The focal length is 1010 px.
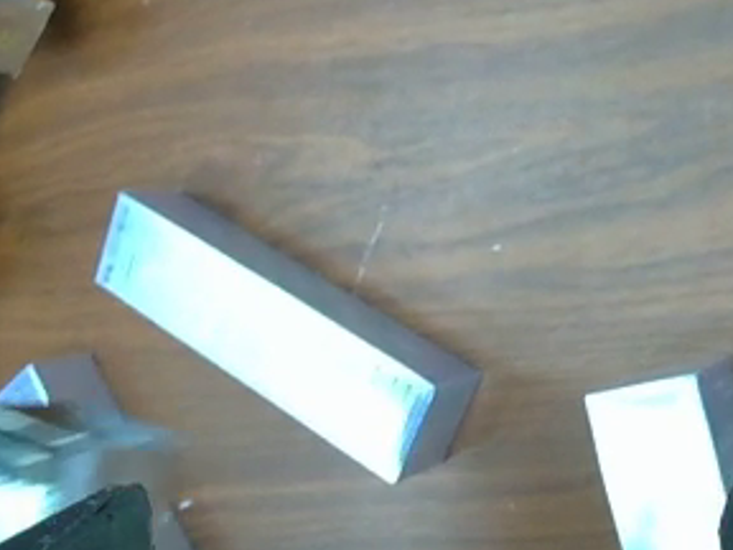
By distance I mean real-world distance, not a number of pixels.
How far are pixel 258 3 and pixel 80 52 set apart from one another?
10.8cm

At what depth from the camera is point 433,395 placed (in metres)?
0.361

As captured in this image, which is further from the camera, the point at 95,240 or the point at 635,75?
the point at 95,240

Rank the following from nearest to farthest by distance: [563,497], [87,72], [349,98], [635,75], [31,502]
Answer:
1. [31,502]
2. [635,75]
3. [563,497]
4. [349,98]
5. [87,72]

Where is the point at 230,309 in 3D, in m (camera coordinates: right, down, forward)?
(-0.054, 0.014, 0.407)

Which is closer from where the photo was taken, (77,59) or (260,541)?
(260,541)

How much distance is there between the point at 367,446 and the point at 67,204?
0.221 metres

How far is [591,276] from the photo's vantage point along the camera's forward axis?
362mm

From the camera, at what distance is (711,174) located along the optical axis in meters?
0.336

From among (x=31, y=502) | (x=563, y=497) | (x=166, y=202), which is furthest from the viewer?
(x=166, y=202)

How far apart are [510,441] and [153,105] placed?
0.739 feet

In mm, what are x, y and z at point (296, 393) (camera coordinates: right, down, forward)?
(-27, 47, 392)

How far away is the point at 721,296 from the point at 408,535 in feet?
0.542

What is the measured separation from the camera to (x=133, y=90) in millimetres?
479

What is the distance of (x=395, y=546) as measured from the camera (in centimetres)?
41.7

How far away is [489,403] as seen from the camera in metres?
0.389

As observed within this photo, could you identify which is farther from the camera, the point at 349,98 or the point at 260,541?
the point at 260,541

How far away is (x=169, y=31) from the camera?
46.5 cm

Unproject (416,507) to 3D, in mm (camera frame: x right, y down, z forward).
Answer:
(21, 97, 410)

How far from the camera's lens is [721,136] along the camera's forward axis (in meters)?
0.334

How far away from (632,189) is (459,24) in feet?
0.303

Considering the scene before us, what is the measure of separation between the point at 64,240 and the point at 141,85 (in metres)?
0.091

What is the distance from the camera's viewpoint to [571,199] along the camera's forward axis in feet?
1.197
